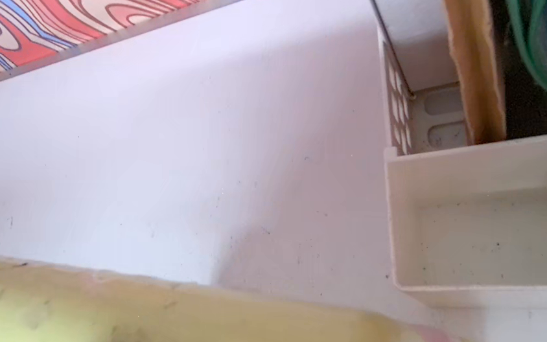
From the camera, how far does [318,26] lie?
403mm

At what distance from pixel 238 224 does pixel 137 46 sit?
27.1cm

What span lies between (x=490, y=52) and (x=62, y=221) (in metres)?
0.457

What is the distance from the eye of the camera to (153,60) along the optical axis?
497 mm

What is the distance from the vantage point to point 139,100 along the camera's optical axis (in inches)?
19.19

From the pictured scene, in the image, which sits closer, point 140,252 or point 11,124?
point 140,252

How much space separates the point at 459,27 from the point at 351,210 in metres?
0.198

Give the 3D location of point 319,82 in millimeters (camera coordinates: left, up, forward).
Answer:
(-40, 73, 383)

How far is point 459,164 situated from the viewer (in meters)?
0.232

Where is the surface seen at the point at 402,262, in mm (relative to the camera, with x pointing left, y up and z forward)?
(-67, -44, 234)

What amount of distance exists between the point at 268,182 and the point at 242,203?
0.028m

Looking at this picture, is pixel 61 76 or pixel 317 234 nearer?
pixel 317 234

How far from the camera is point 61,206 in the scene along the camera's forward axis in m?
0.488

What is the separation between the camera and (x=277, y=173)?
372 millimetres

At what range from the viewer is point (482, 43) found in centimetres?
15.5

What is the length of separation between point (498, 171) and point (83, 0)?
497 millimetres

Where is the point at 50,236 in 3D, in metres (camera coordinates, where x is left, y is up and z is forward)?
(0.247, -0.066, 0.479)

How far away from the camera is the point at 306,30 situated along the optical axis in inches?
16.09

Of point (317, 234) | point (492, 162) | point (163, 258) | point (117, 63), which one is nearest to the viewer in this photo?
point (492, 162)

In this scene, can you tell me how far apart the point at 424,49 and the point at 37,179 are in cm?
46.7

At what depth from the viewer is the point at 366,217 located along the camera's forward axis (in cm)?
32.5

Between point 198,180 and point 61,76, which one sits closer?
point 198,180

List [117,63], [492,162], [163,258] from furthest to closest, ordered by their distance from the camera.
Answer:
[117,63], [163,258], [492,162]
